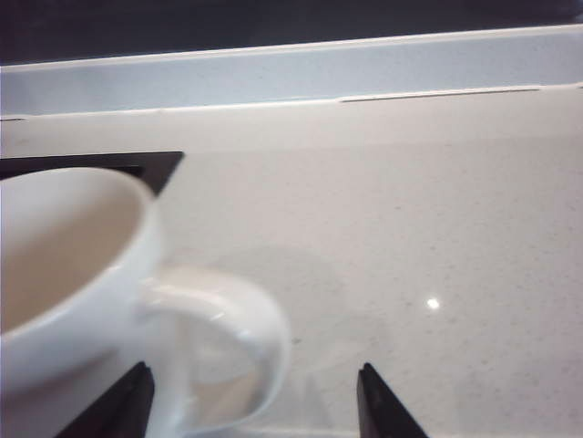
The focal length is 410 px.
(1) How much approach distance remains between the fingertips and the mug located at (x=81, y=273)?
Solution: Approx. 2.5 inches
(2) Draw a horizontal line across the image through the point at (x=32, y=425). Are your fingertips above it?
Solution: Yes
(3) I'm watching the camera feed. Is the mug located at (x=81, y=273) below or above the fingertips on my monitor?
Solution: Above
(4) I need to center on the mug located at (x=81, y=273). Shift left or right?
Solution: Left
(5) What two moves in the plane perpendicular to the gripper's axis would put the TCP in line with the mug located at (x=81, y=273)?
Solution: Left 3.0 inches and down 0.9 inches
